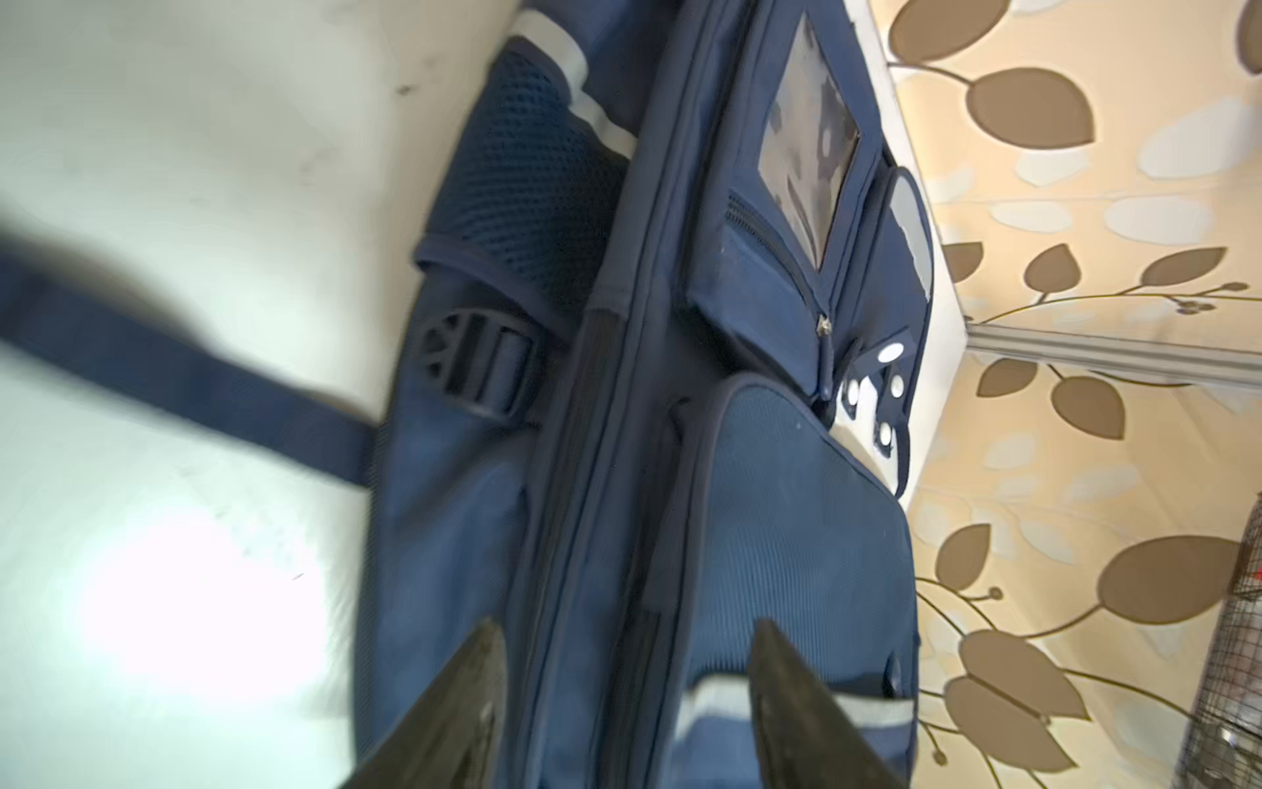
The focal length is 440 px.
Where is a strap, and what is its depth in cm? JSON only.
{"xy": [252, 398], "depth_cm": 14.4}
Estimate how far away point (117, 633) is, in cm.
13.6
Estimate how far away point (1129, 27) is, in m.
0.309
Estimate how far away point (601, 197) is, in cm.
16.6
